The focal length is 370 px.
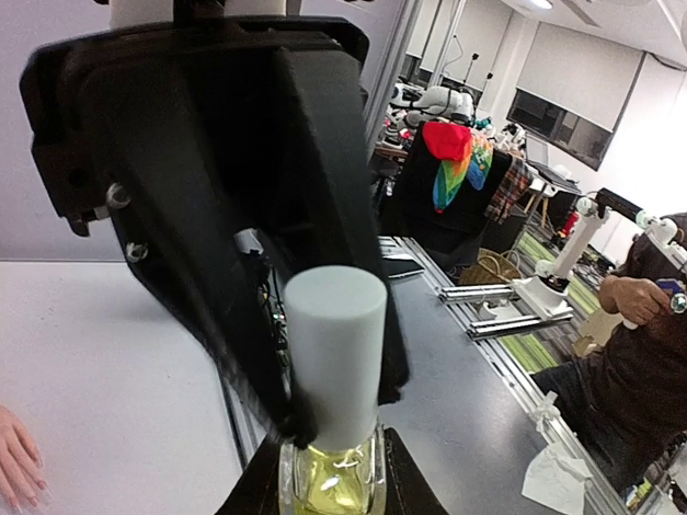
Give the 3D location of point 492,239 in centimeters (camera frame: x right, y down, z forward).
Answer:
(93.2, -11.1, 221.1)

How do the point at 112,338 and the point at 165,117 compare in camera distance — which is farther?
the point at 112,338

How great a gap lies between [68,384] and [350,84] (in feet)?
1.829

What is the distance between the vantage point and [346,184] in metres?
0.080

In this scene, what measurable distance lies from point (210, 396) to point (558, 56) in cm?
597.1

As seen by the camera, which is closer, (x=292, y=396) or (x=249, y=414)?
(x=292, y=396)

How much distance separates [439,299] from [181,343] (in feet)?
1.876

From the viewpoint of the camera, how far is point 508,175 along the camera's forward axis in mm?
1423

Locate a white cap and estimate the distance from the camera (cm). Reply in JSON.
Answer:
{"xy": [335, 353], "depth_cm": 5.8}

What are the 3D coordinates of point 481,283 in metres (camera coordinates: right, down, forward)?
(0.758, 0.142, 1.955)

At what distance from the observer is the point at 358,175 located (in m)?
0.081

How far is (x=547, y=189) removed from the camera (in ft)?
7.635

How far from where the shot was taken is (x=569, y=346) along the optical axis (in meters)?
2.282

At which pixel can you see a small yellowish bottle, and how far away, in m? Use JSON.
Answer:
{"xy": [331, 484], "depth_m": 0.066}

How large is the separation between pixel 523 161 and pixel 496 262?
862mm

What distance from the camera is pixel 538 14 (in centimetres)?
416.9

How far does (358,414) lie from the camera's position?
0.067 meters

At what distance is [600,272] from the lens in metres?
3.709
